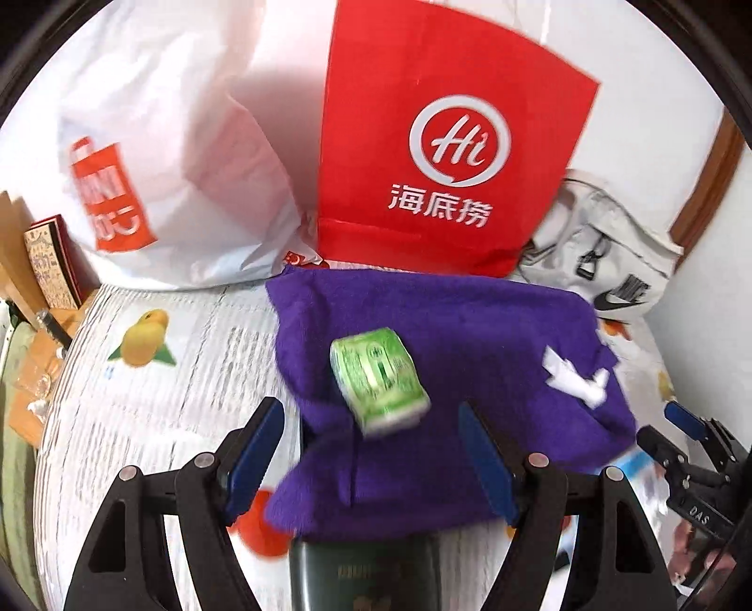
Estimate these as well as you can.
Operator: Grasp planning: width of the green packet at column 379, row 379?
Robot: About 5.8 cm.
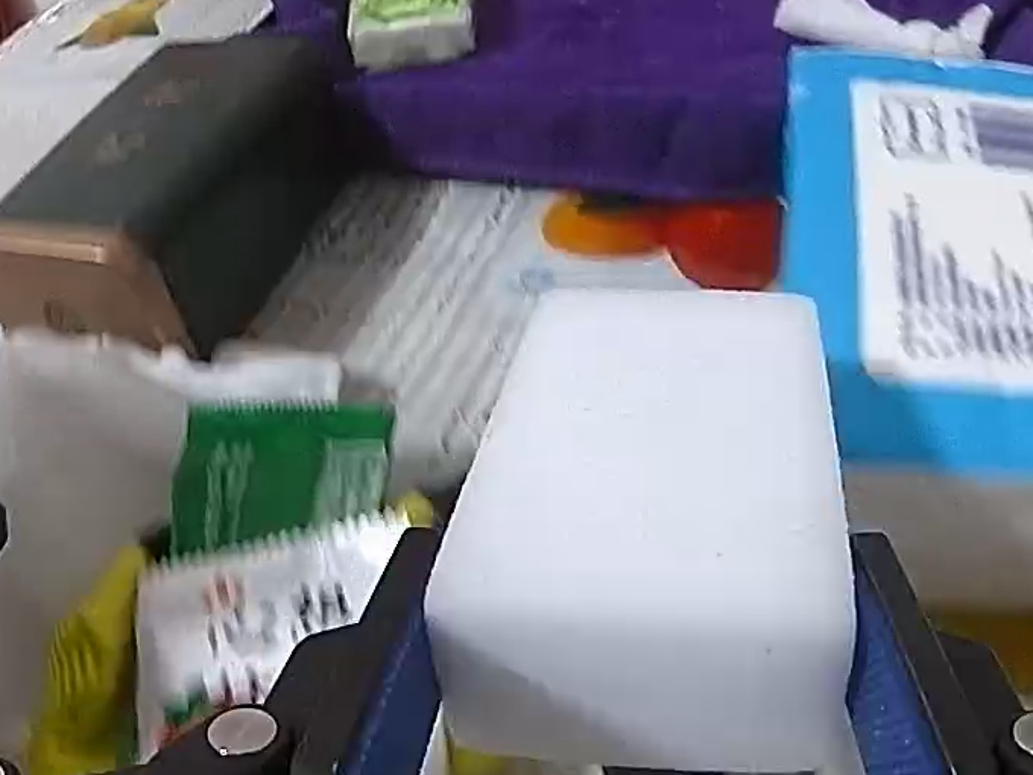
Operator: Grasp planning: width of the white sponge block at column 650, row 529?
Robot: About 4.8 cm.
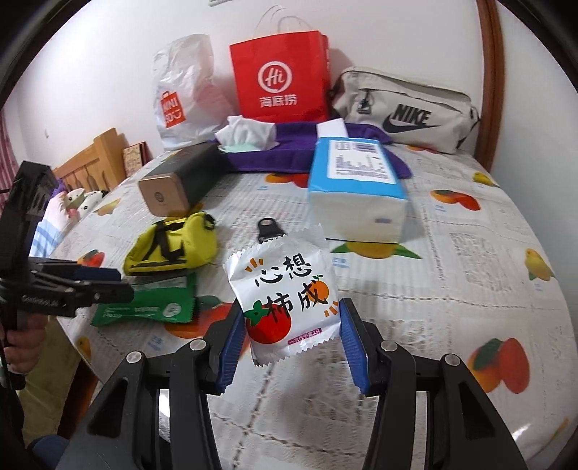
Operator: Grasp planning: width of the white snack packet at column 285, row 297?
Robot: About 5.0 cm.
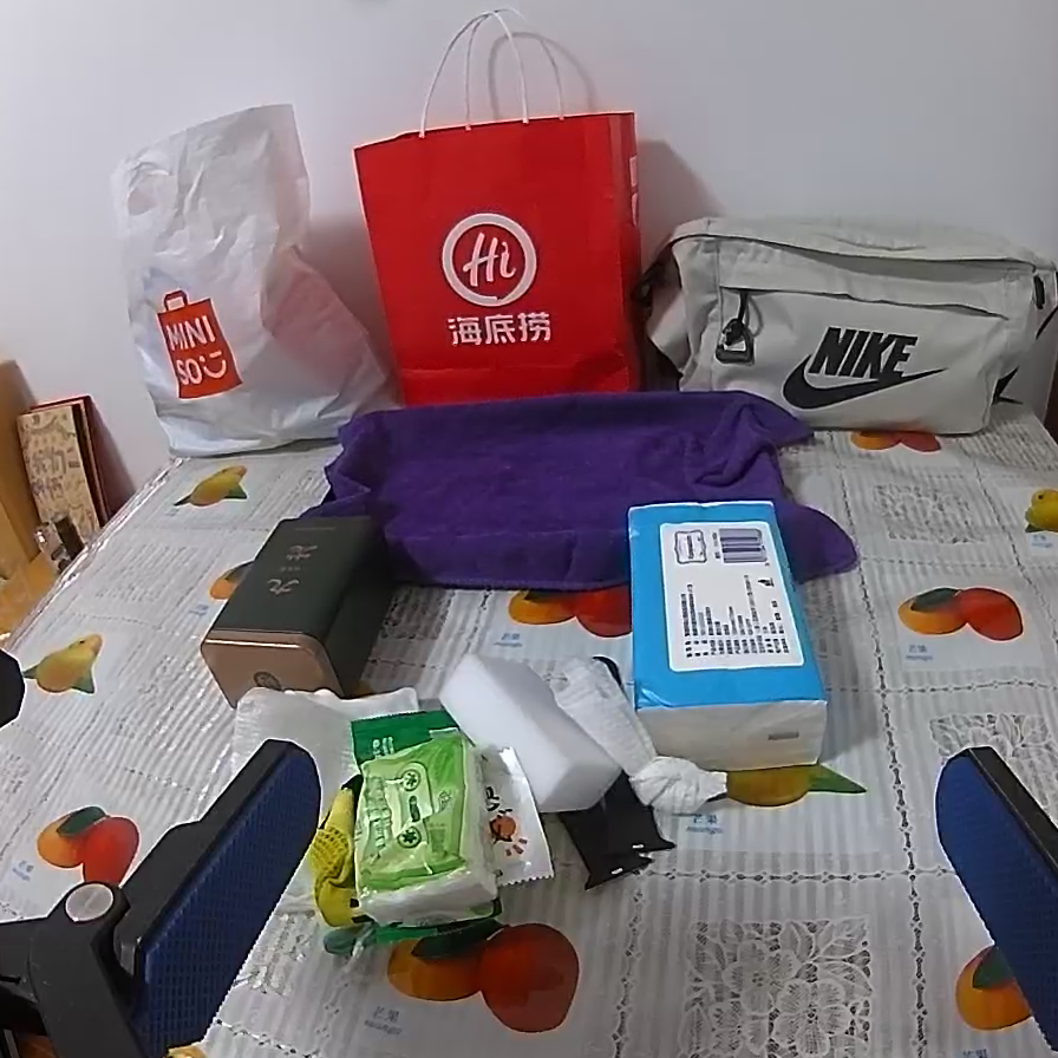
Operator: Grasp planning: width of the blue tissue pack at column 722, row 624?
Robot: About 8.7 cm.
